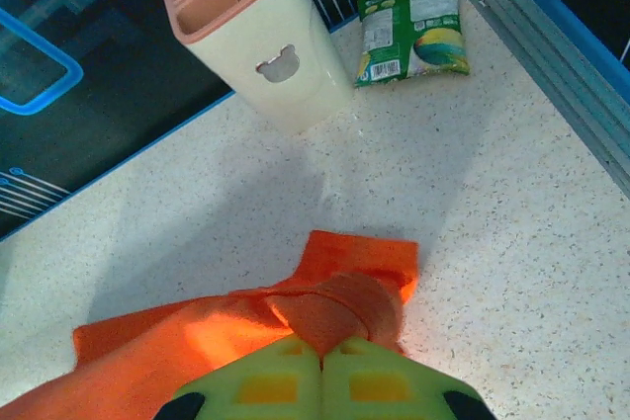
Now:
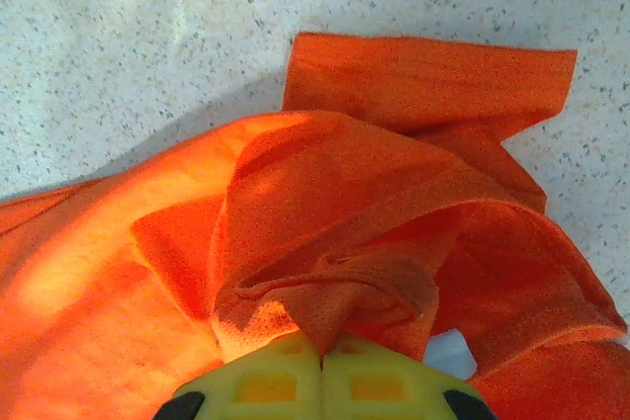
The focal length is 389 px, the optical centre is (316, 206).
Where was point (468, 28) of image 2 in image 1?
[484, 200]
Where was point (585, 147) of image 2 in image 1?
[553, 266]
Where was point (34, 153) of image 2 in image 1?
[232, 252]
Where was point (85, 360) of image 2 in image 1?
hidden
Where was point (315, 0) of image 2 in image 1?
[402, 182]
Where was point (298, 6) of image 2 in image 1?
[392, 184]
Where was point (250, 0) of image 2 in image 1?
[367, 179]
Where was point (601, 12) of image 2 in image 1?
[554, 197]
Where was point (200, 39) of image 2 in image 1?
[337, 197]
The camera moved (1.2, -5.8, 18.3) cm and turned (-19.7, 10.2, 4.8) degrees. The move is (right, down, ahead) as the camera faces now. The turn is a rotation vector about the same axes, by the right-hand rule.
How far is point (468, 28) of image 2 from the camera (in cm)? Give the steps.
Match in image 1: (484, 200)
Lens distortion: small
Without the rotation = (484, 200) rotated by (19.7, -10.2, -4.8) degrees = (408, 53)
Shift in x = 408 - 468 = -60 px
Pixels from centre = 408 - 316 = 92 px
Depth = (focal length × move right - pixels from centre × move ahead) / shift = (389 × 1.2 - 92 × 18.3) / (-60) = (466.8 - 1683.6) / (-60) = -1216.8 / (-60) = 20.3 cm
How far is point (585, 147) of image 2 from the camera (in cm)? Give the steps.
Match in image 1: (553, 266)
Lens distortion: small
Without the rotation = (553, 266) rotated by (19.7, -10.2, -4.8) degrees = (467, 115)
Shift in x = 467 - 585 = -118 px
Pixels from centre = 467 - 316 = 151 px
Depth = (focal length × move right - pixels from centre × move ahead) / shift = (389 × 1.2 - 151 × 18.3) / (-118) = (466.8 - 2763.3) / (-118) = -2296.5 / (-118) = 19.5 cm
